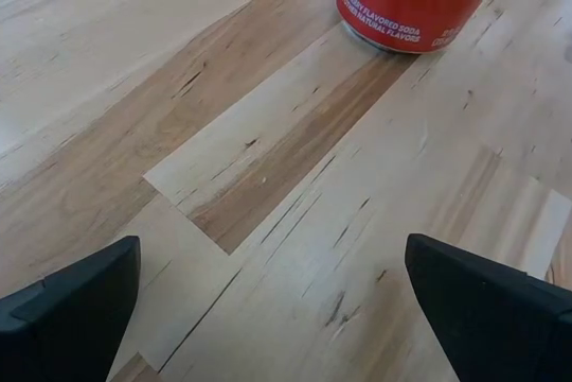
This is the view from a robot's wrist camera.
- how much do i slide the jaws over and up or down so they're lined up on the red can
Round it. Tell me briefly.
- That's 3 inches right and 3 inches up.
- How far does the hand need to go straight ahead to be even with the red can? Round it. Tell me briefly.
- Close to 3 inches.
